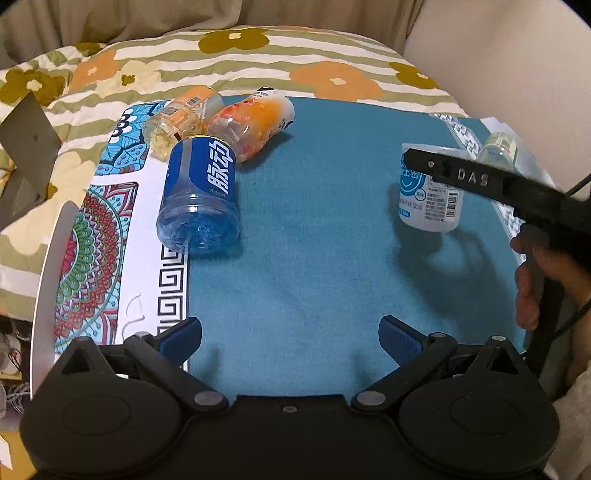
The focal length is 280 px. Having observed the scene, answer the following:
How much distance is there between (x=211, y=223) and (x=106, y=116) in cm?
67.4

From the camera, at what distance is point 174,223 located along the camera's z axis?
0.181 m

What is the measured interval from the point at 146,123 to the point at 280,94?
14.2 cm

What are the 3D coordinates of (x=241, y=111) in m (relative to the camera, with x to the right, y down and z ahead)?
(-0.045, -0.137, 0.231)

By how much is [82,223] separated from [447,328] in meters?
0.361

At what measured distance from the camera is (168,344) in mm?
105

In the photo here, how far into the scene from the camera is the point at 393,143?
1.065ft

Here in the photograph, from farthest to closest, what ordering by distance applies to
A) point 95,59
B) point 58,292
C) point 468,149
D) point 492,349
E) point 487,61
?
1. point 95,59
2. point 487,61
3. point 468,149
4. point 58,292
5. point 492,349

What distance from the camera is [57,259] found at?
17.8 cm

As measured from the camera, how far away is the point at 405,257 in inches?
9.78

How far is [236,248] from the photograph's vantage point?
23.2 centimetres

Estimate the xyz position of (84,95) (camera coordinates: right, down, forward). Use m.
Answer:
(-0.671, -0.524, 0.590)

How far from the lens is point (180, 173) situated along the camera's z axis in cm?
18.7

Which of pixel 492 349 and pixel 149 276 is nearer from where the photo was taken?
pixel 492 349

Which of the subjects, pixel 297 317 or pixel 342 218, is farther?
pixel 342 218

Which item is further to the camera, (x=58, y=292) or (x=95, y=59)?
(x=95, y=59)

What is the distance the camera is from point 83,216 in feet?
0.702

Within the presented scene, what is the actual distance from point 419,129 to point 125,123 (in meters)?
0.421

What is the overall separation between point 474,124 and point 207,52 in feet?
2.761

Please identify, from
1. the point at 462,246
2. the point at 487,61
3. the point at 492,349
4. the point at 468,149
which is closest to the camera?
the point at 492,349

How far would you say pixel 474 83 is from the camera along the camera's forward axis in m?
0.742

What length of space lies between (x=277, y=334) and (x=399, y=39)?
5.048ft

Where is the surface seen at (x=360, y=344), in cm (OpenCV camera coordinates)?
(5.6, 7.0, 20.8)
